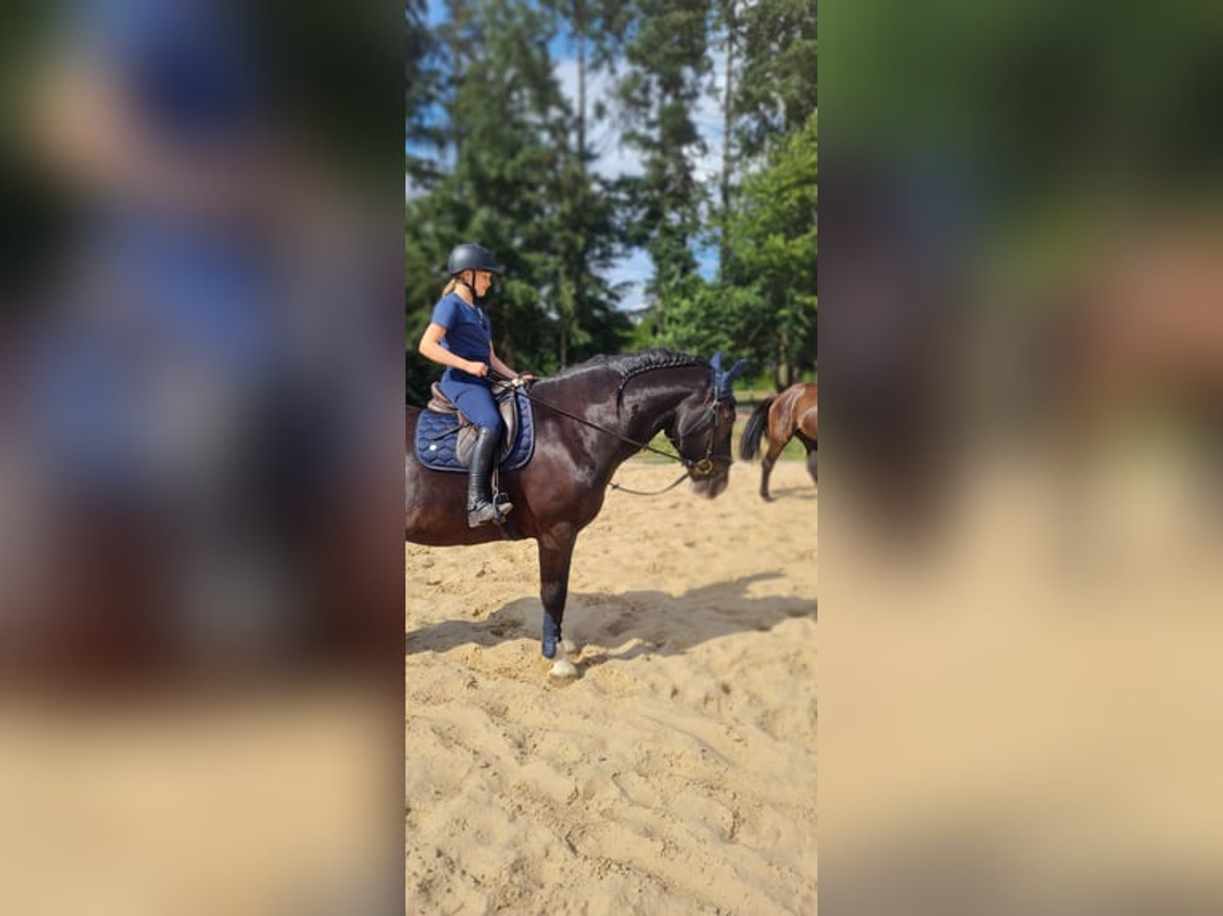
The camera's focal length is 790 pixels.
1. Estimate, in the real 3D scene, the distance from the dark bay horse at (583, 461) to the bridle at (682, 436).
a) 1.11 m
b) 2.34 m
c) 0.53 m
c) 0.53 m
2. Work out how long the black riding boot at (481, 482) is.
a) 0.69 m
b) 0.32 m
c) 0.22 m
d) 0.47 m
d) 0.47 m
